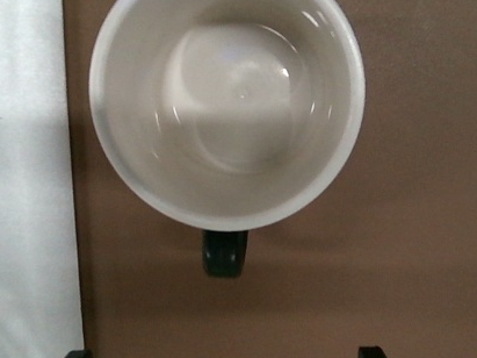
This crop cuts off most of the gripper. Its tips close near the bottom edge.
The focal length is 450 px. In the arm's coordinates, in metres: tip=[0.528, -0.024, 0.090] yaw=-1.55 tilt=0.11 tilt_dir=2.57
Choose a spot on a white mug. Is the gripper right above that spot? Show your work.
White mug: at (229, 86)
Going straight down, the gripper lands at: (246, 260)
Error right in the picture ≈ -0.008 m
Error up in the picture ≈ 0.097 m
Picture right, in the arm's axes = (cos(yaw), sin(yaw)) = (cos(-1.55), sin(-1.55)) = (0.021, -1.000)
Picture up, in the arm's axes = (-sin(yaw), cos(yaw)) = (1.000, 0.021)
Move = error right * picture right + error up * picture up = -0.008 * (0.021, -1.000) + 0.097 * (1.000, 0.021) = (0.097, 0.010) m
Target = tip + move = (0.528, -0.024) + (0.097, 0.010) = (0.625, -0.014) m
Length of the move = sqrt(0.097^2 + 0.010^2) = 0.098 m
Lined up (within 0.02 m)? 0.098 >= 0.02, so no
